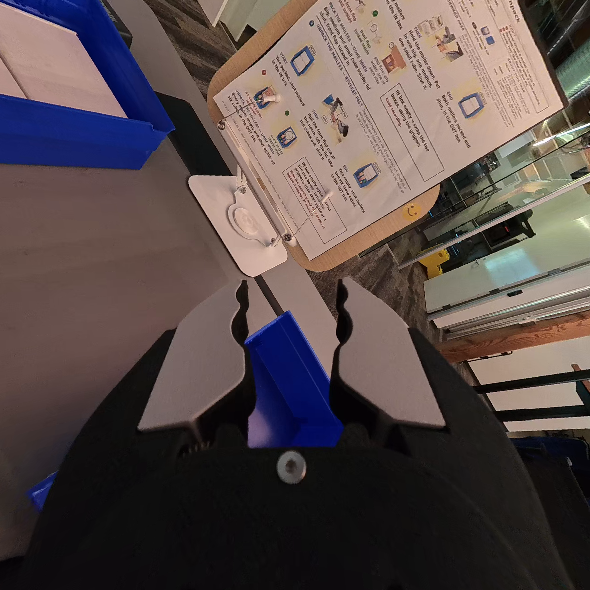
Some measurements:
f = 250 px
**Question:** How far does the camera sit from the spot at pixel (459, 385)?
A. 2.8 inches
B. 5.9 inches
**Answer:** A

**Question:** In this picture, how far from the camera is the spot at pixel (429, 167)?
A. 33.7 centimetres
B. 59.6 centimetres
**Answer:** A

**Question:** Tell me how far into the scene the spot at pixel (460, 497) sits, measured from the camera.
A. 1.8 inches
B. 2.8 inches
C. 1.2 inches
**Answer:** A

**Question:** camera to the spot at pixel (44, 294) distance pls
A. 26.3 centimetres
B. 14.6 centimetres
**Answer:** A

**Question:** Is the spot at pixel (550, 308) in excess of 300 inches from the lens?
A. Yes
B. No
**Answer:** B

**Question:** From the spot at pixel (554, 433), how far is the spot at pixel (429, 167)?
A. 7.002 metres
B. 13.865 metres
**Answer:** A

